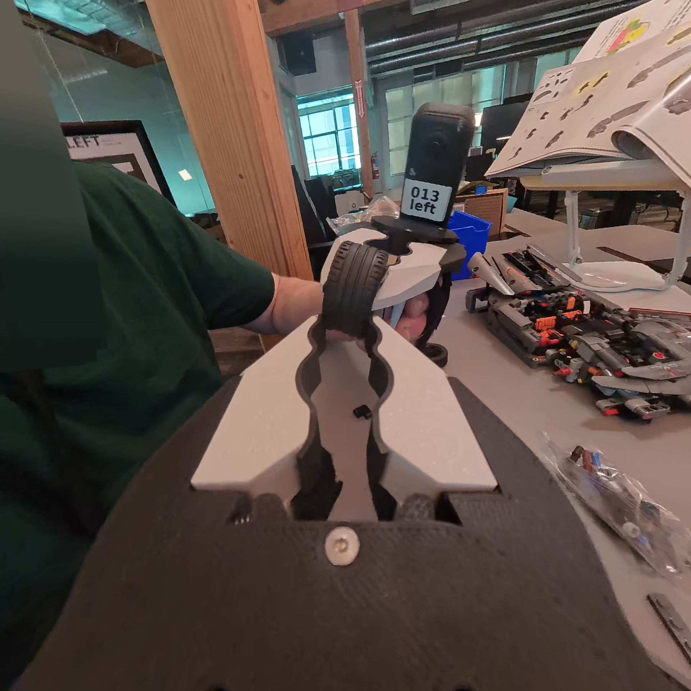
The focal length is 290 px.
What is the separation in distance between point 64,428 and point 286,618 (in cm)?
28.6

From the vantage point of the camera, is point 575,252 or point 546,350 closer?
point 546,350

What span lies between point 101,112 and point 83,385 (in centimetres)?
344.1

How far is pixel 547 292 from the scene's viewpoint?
0.363 metres

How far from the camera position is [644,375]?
0.800ft

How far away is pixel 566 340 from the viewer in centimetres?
31.2

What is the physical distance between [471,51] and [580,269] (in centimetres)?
681.2

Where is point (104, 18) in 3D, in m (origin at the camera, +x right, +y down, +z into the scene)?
(-2.084, -2.828, 2.511)

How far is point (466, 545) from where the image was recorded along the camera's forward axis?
0.050m

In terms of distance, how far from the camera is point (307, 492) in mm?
233

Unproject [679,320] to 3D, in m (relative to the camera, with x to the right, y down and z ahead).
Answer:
(0.401, -0.030, 0.348)

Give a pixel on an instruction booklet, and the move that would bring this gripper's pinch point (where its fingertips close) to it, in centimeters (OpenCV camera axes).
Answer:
[605, 104], offset (36.1, -32.0, 25.0)

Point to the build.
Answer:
(583, 333)

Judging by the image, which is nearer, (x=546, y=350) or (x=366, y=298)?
(x=366, y=298)

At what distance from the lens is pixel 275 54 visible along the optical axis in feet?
14.324

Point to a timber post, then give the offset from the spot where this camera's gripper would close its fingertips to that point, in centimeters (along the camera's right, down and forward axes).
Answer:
(224,131), offset (-27.7, -47.4, 50.9)

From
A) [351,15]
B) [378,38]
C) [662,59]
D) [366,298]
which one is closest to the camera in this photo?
[366,298]

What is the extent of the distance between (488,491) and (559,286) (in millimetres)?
396

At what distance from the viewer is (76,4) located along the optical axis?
7.622 feet

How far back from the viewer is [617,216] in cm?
94.8
